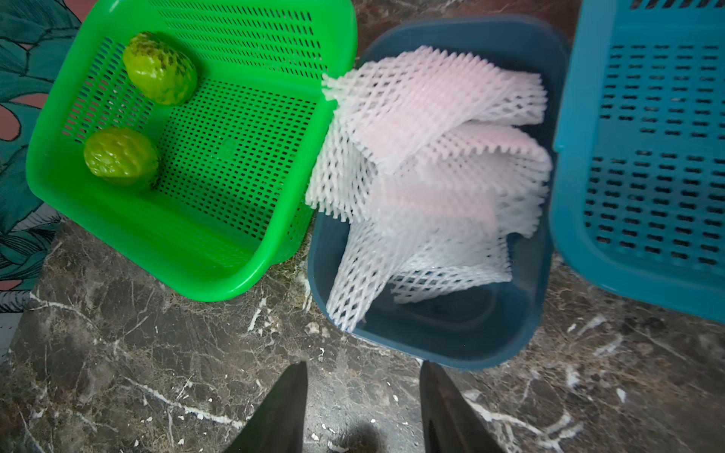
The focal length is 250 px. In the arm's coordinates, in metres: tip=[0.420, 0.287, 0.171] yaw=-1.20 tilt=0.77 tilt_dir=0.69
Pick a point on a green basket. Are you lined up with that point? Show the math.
Green basket: at (220, 222)
Spot straight below the gripper: (396, 345)
Offset right in the image ≈ -0.225 m
Offset up in the image ≈ 0.116 m
Image right, in the arm's axes = (cos(yaw), sin(yaw)) = (cos(-1.20), sin(-1.20)) = (0.362, -0.932)
Image up, in the arm's axes = (-sin(yaw), cos(yaw)) = (0.932, 0.362)
Move = offset right × image right + offset up × image up = -0.225 × (0.362, -0.932) + 0.116 × (0.932, 0.362) = (0.027, 0.252) m
Target = tip + move = (0.420, 0.287) + (0.027, 0.252) = (0.447, 0.539) m
Length of the move = √(0.027² + 0.252²) = 0.253 m
Lined up (within 0.02 m)? 0.253 ≥ 0.02, so no
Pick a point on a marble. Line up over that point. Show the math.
Marble: at (137, 369)
Spot straight below the gripper: (396, 345)
Offset right in the image ≈ -0.342 m
Offset up in the image ≈ -0.051 m
Image right, in the arm's axes = (cos(yaw), sin(yaw)) = (cos(-1.20), sin(-1.20)) = (0.362, -0.932)
Image up, in the arm's axes = (-sin(yaw), cos(yaw)) = (0.932, 0.362)
Move = offset right × image right + offset up × image up = -0.342 × (0.362, -0.932) + (-0.051) × (0.932, 0.362) = (-0.171, 0.300) m
Target = tip + move = (0.420, 0.287) + (-0.171, 0.300) = (0.249, 0.587) m
Length of the move = √((-0.171)² + 0.300²) = 0.345 m
Lined up to begin with (within 0.02 m)? 0.345 ≥ 0.02, so no
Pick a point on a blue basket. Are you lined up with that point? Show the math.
Blue basket: at (638, 203)
Spot straight below the gripper: (396, 345)
Offset right in the image ≈ 0.185 m
Offset up in the image ≈ 0.099 m
Image right, in the arm's axes = (cos(yaw), sin(yaw)) = (cos(-1.20), sin(-1.20)) = (0.362, -0.932)
Image up, in the arm's axes = (-sin(yaw), cos(yaw)) = (0.932, 0.362)
Move = offset right × image right + offset up × image up = 0.185 × (0.362, -0.932) + 0.099 × (0.932, 0.362) = (0.159, -0.137) m
Target = tip + move = (0.420, 0.287) + (0.159, -0.137) = (0.579, 0.150) m
Length of the move = √(0.159² + (-0.137)²) = 0.210 m
Lined up (within 0.02 m)? 0.210 ≥ 0.02, so no
